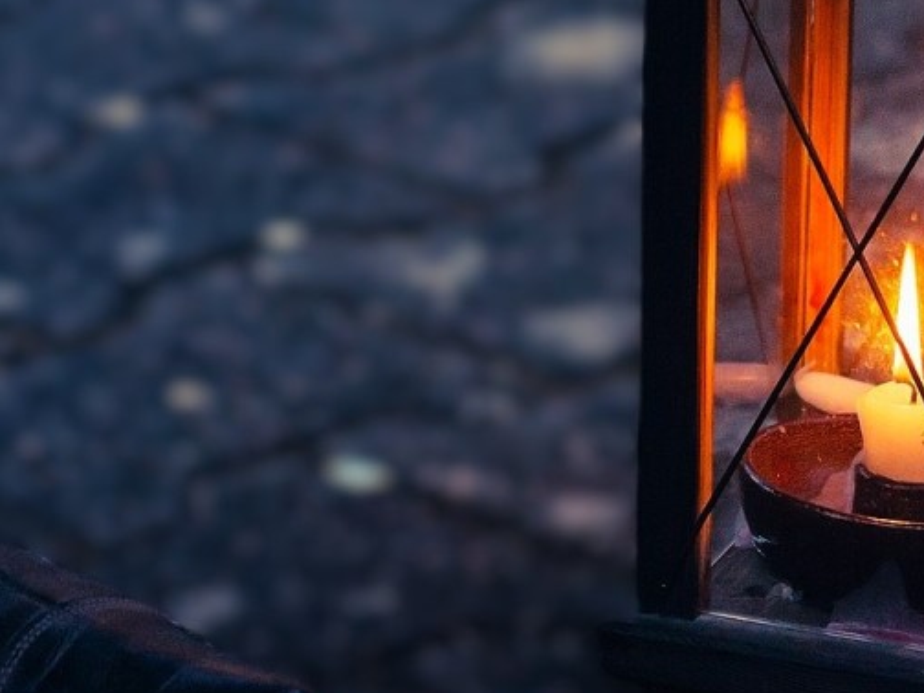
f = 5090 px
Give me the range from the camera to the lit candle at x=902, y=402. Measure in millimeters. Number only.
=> 1611
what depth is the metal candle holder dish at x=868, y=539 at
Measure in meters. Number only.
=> 1.589
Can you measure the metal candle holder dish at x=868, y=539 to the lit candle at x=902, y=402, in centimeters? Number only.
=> 4.9
